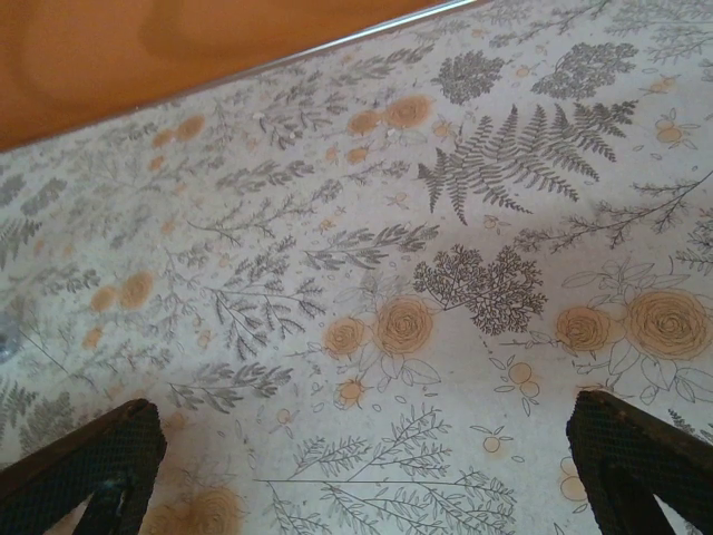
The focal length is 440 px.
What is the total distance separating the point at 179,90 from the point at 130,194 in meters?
0.167

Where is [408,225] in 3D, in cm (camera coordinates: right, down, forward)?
(3.7, -3.4, 31.8)

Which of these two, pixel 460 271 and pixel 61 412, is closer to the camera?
pixel 460 271

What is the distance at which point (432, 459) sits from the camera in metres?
0.239

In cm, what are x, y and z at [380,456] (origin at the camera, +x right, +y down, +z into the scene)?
(1.3, 10.6, 25.0)

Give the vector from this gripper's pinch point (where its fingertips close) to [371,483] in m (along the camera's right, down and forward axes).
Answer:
(0.006, 0.088, 0.149)

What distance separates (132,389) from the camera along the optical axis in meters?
0.342

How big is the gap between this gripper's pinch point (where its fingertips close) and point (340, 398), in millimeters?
186

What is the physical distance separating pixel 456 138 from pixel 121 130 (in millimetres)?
435

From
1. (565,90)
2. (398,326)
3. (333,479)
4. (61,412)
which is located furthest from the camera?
(61,412)

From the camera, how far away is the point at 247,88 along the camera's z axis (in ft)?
1.585

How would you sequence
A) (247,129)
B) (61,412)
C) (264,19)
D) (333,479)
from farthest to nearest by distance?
(264,19)
(247,129)
(61,412)
(333,479)

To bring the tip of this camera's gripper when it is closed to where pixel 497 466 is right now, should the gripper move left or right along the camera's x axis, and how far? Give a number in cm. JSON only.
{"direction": "right", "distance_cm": 7.1}

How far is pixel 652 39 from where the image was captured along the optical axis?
315 mm

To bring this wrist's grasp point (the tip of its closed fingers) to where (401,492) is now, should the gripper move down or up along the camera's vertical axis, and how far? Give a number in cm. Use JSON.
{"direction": "down", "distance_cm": 8.9}

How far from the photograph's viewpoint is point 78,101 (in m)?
0.607

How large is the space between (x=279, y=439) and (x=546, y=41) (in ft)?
1.206

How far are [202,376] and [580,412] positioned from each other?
0.941ft

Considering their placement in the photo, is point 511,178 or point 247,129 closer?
point 511,178

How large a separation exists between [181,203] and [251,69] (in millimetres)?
216

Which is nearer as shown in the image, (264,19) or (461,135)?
(461,135)

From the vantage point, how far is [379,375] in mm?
273

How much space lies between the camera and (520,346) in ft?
0.819

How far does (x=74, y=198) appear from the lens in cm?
51.1

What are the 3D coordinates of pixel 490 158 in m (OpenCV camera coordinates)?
(0.097, -0.083, 0.319)

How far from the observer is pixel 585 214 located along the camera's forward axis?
272mm

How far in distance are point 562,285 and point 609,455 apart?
0.630ft
